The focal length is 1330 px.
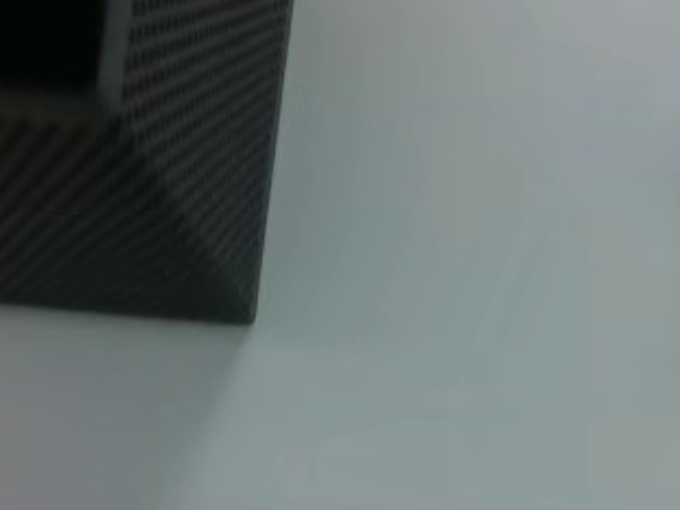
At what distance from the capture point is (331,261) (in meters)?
0.240

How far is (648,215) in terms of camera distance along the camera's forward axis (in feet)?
0.777

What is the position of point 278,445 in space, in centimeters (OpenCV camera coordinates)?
(-1.1, 3.3, 23.1)

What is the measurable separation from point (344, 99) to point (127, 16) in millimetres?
111

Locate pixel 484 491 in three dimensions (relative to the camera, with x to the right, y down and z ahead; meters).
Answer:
(0.024, 0.040, 0.225)

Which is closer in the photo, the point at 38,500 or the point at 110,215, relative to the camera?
the point at 110,215

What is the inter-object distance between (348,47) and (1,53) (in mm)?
66

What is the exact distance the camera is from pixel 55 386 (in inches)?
9.37

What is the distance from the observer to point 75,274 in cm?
21.0

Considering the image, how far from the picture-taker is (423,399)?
23.1 cm

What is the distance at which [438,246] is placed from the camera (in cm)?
23.9

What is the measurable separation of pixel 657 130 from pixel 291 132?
0.065 metres

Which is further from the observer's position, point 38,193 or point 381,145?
point 381,145

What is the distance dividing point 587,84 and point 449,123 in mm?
26

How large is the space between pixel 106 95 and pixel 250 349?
10.7 centimetres

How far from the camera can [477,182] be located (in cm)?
24.1

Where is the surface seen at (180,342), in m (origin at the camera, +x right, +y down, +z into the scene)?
(-0.029, 0.016, 0.238)

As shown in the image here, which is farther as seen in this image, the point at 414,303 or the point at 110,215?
the point at 414,303

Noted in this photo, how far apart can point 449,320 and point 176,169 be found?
0.082 metres

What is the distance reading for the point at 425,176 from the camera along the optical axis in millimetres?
243

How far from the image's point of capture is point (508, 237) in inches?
9.37
